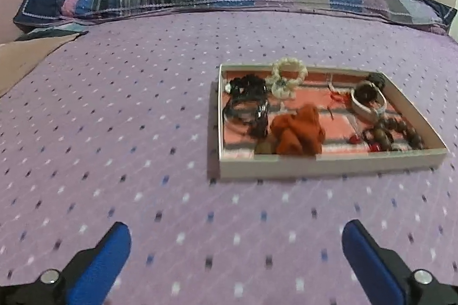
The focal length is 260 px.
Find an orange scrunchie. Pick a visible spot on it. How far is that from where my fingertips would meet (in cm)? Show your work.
Where the fingertips would meet: pixel (235, 214), depth ~ 13.1 cm
Orange scrunchie: pixel (298, 132), depth ~ 26.9 cm
Ahead = object depth - fingertip depth = 26.9 - 13.1 = 13.8 cm
Right of the fingertips ~ 6.7 cm
Down from the fingertips ~ -4.9 cm
Straight-line distance = sqrt(ahead**2 + right**2 + down**2) = sqrt(13.8**2 + 6.7**2 + (-4.9)**2) = 16.1 cm
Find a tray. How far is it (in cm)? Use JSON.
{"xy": [339, 159], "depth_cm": 28.1}
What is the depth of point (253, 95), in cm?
40.9
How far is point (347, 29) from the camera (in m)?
0.809
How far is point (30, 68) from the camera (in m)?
0.566
